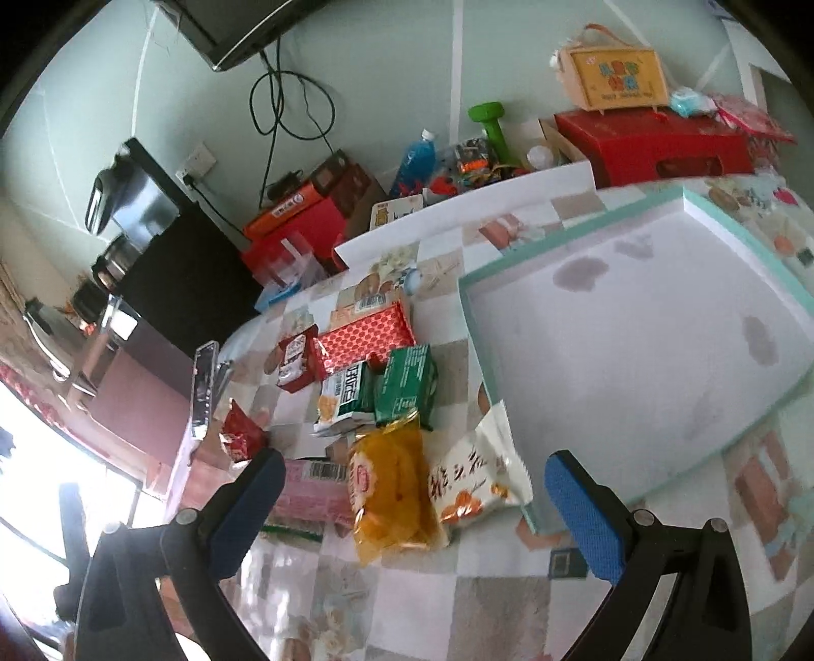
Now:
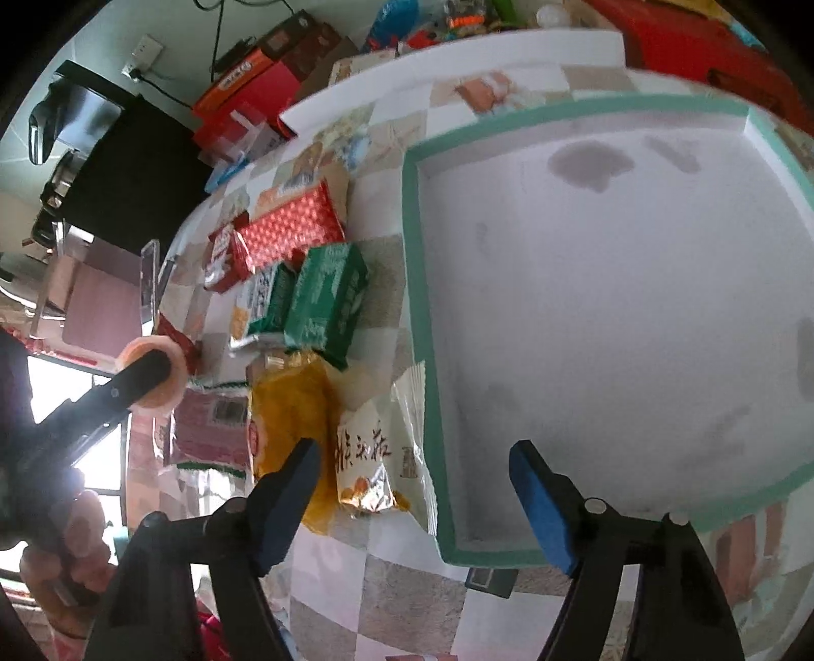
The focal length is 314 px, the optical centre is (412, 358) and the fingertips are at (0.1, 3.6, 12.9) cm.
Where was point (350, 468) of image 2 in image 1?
[449, 491]
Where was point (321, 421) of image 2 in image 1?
[414, 472]
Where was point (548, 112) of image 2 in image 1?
[548, 242]
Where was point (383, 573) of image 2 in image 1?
[473, 589]
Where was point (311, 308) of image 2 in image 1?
[401, 390]
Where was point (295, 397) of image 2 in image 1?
[397, 449]
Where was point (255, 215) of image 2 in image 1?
[334, 326]
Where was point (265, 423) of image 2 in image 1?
[374, 466]
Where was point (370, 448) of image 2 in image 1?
[468, 467]
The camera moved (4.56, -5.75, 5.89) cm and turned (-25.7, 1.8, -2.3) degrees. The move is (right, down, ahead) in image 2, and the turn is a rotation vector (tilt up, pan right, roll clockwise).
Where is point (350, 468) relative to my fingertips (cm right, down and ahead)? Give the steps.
Same point in image 1: (449, 491)
Lens distortion: small
Without the rotation = (449, 491) rotated by (25.7, -1.8, 2.3) degrees = (434, 344)
Shift in y = 344 - 468 = -124 px
Pixels from centre = 344 - 358 = -14 px
Depth = (focal length * move down - pixels from centre * move ahead) / shift = (314 * (-5.75) - (-14) * 5.89) / (-124) = (-1805.5 - (-82.46)) / (-124) = -1723.04 / (-124) = 13.9 cm
Right of the camera ~ -2.9 cm
Down from the camera ~ 5.2 cm
From the fingertips = (right, down, depth) - fingertips = (-2.9, 5.2, 13.9) - (0.1, 3.6, 12.9) = (-3.0, 1.6, 1.0) cm
Is that point where the fingertips would close? maybe
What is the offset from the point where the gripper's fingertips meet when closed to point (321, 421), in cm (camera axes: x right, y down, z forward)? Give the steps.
Same point in image 1: (414, 472)
Lens distortion: small
Without the rotation = (414, 472) rotated by (25.7, -1.8, 2.3) degrees = (403, 326)
Shift in y = 326 - 421 = -95 px
Pixels from centre = 326 - 358 = -32 px
Depth = (focal length * move down - pixels from centre * move ahead) / shift = (314 * (-5.75) - (-32) * 5.89) / (-95) = (-1805.5 - (-188.48)) / (-95) = -1617.02 / (-95) = 17.0 cm
Right of the camera ~ -5.2 cm
Down from the camera ~ 3.6 cm
From the fingertips = (right, down, depth) - fingertips = (-5.2, 3.6, 17.0) - (0.1, 3.6, 12.9) = (-5.3, 0.0, 4.1) cm
Is that point where the fingertips would close? no
